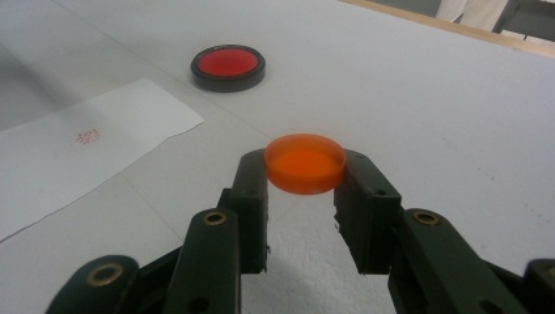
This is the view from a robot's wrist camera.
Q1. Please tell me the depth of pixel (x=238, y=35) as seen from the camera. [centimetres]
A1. About 33.4 cm

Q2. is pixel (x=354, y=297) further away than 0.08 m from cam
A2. Yep

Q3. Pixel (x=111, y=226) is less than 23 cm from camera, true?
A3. Yep

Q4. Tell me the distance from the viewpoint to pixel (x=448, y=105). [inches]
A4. About 9.4 in

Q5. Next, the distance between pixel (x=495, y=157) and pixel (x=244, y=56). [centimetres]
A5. About 22.0 cm

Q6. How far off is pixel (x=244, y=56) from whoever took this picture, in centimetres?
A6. About 27.1 cm

